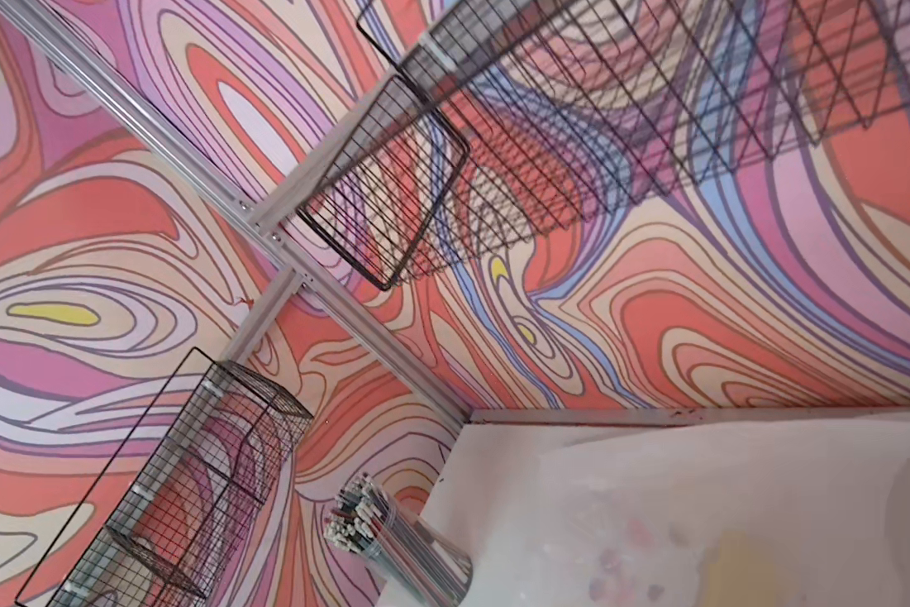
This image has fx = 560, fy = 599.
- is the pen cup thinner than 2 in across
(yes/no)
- no
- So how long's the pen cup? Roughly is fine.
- roughly 8 in
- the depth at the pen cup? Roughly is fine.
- roughly 26 in
